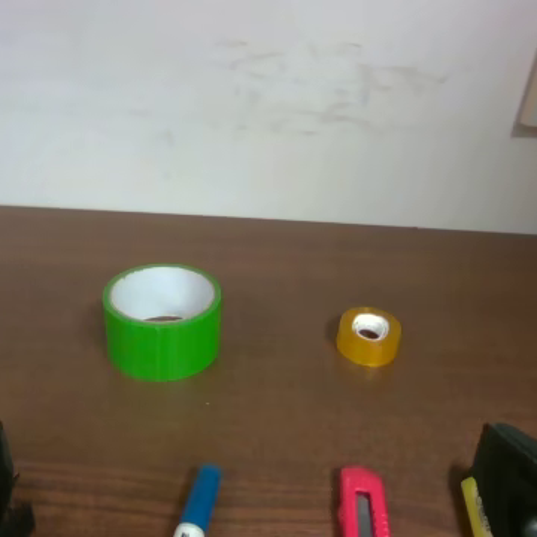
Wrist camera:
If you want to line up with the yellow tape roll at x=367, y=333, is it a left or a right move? right
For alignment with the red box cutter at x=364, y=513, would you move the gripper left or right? right
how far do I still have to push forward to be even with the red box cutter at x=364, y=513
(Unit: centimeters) 11.2 centimeters
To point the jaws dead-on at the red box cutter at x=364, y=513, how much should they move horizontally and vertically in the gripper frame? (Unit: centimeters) right: 6.4 centimeters, down: 16.1 centimeters
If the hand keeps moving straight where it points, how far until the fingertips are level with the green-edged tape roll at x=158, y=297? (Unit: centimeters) 29.5 centimeters
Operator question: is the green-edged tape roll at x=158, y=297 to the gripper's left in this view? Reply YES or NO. YES
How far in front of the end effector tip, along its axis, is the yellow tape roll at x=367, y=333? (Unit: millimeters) 284 millimeters
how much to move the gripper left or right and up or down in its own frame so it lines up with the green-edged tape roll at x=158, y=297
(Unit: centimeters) left: 7.7 centimeters, down: 12.5 centimeters
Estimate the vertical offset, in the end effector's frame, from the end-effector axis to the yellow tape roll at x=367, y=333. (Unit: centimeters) down: 15.3 centimeters
